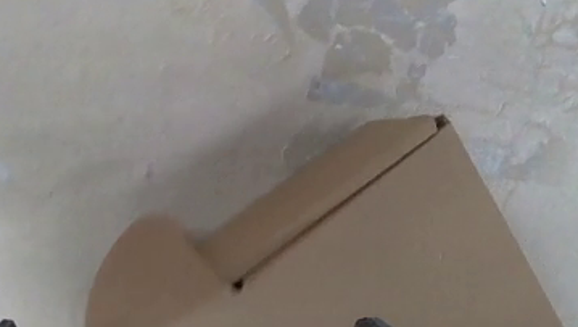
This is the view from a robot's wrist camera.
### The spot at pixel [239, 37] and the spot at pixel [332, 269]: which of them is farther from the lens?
The spot at pixel [239, 37]

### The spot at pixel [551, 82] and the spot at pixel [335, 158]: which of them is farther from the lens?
The spot at pixel [551, 82]

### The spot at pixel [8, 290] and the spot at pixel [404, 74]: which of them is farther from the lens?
The spot at pixel [404, 74]

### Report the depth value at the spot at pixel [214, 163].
25.9 cm

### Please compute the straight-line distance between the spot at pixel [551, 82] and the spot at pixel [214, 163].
15.1 cm

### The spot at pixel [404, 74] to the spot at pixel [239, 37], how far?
7.0 cm

